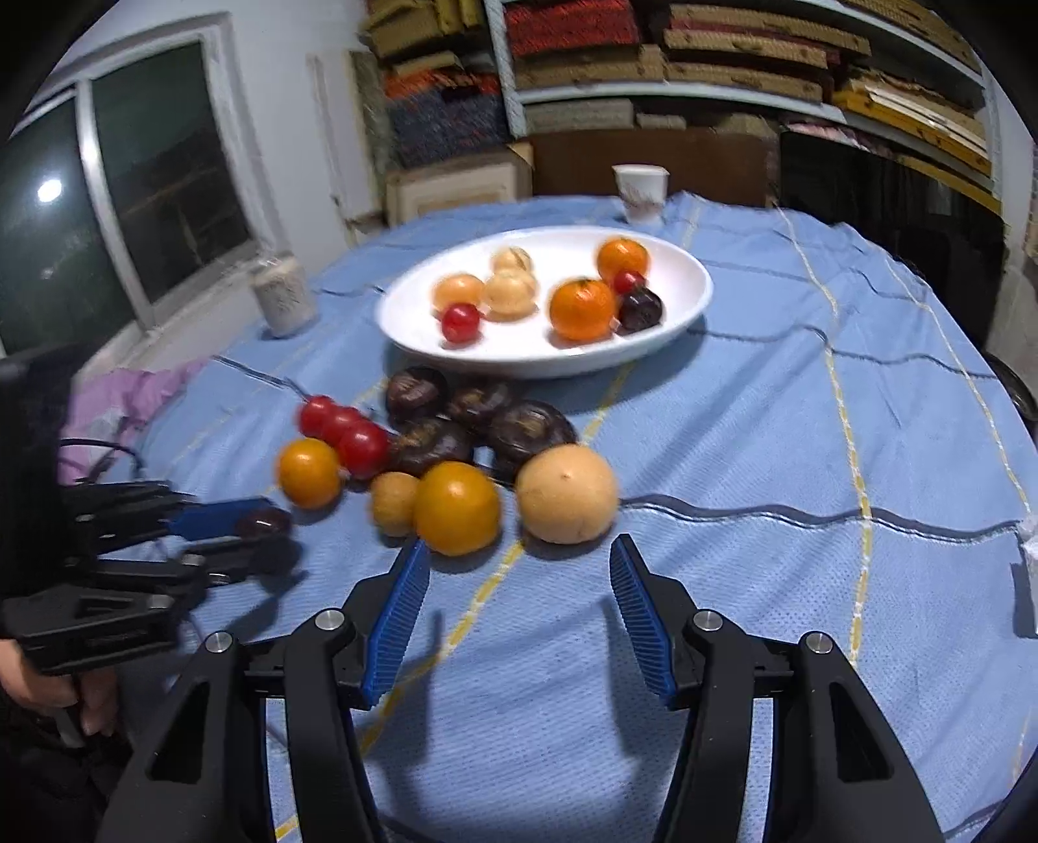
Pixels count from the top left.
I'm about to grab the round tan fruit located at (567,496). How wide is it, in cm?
My estimate is 3.9 cm.
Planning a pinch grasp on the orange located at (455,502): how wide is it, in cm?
That'd be about 3.4 cm.
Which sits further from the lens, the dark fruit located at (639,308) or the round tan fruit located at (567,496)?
Probably the dark fruit.
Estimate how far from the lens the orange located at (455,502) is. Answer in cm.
It's about 14.8 cm away.
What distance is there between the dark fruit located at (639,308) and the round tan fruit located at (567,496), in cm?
approx 15.6 cm
